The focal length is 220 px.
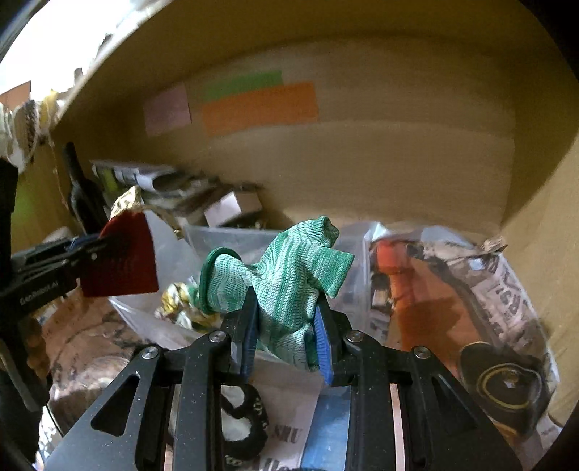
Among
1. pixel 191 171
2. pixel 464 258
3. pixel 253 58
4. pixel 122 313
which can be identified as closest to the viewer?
pixel 122 313

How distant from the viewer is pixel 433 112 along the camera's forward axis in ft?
0.697

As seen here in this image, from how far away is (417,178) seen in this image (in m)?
0.272

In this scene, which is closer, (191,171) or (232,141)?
(232,141)

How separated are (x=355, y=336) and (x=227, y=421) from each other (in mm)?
139

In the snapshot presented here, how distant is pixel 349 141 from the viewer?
285 millimetres

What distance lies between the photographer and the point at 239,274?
12.0 cm

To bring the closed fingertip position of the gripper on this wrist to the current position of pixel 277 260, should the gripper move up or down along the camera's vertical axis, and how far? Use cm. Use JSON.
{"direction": "up", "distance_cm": 2.7}

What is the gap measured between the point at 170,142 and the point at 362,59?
1.269 feet

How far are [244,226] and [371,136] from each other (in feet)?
0.794

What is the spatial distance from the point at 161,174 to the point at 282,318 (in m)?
0.319

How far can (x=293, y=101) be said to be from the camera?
0.279 m

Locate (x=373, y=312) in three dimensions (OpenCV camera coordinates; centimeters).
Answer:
(10.4, 8.5, 23.7)

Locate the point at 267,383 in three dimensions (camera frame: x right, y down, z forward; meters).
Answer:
(-0.015, 0.134, 0.179)

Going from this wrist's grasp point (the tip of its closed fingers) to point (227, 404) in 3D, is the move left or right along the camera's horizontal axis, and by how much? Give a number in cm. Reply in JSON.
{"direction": "left", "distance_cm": 4.8}

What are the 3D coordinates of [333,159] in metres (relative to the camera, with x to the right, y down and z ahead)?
(0.073, -0.118, 0.308)

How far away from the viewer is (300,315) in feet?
0.315

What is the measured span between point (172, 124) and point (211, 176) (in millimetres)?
148

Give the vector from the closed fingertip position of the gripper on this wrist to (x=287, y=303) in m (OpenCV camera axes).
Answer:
(0.001, -0.008, -0.032)

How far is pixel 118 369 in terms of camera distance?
0.603 feet

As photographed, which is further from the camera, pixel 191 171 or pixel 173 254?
pixel 191 171

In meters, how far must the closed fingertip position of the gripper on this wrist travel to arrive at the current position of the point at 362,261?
0.118

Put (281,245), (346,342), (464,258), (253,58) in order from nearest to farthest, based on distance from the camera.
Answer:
(346,342) < (281,245) < (253,58) < (464,258)

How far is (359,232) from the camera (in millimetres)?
350

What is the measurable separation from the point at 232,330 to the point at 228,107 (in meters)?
0.354

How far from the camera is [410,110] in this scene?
225 mm
